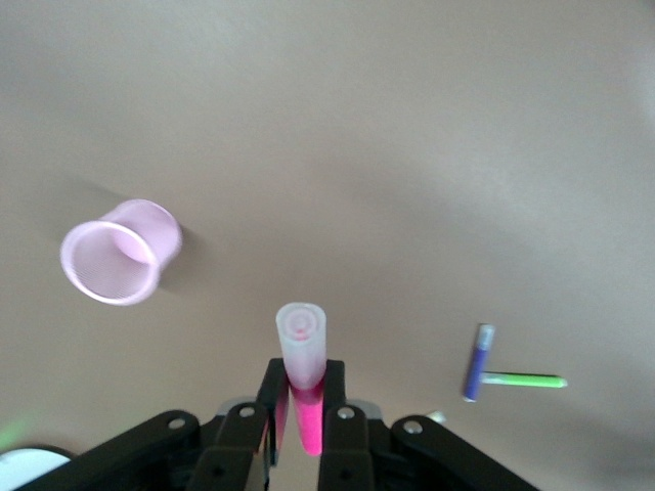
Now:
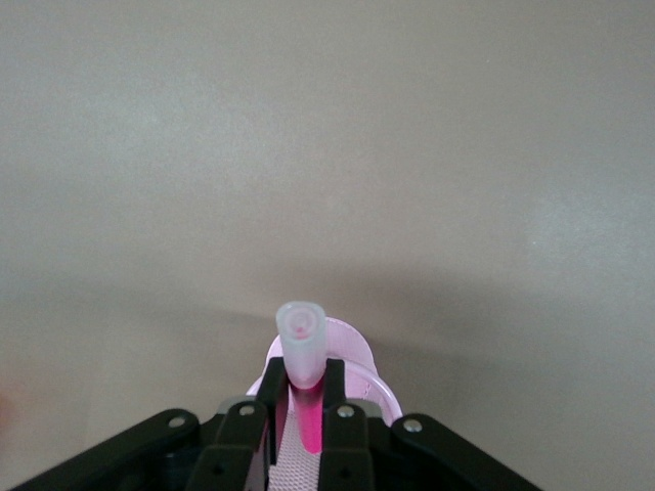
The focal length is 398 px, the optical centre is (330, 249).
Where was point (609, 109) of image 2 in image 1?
[358, 120]
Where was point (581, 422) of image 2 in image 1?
[298, 299]
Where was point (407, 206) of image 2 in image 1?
[216, 145]
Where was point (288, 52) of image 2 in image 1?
[151, 17]
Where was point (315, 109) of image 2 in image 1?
[165, 64]
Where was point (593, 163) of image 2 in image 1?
[340, 151]
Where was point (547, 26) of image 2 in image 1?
[331, 53]
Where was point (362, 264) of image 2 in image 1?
[181, 174]
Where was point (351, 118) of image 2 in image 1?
[188, 77]
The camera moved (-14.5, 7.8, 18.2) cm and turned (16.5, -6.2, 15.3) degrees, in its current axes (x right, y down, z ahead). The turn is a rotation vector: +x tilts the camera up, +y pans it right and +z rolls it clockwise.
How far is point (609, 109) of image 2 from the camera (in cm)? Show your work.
In image 1: (358, 120)
Lens distortion: small
Corrected for the turn = (358, 120) rotated by (-16.5, 6.2, -15.3) degrees = (380, 229)
Disparity in x = 380 - 609 = -229 px
Pixels from centre = 380 - 330 = 50 px
Depth = (focal length * move right - pixels from centre * move ahead) / disparity = (398 * (-14.5) - 50 * 18.2) / (-229) = (-5771 - 910) / (-229) = -6681 / (-229) = 29.2 cm
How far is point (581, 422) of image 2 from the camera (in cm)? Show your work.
In image 1: (298, 299)
Lens distortion: small
Corrected for the turn = (298, 299) rotated by (-16.5, 6.2, -15.3) degrees = (372, 423)
Disparity in x = 372 - 581 = -209 px
Pixels from centre = 372 - 330 = 42 px
Depth = (focal length * move right - pixels from centre * move ahead) / disparity = (398 * (-14.5) - 42 * 18.2) / (-209) = (-5771 - 764.4) / (-209) = -6535.4 / (-209) = 31.3 cm
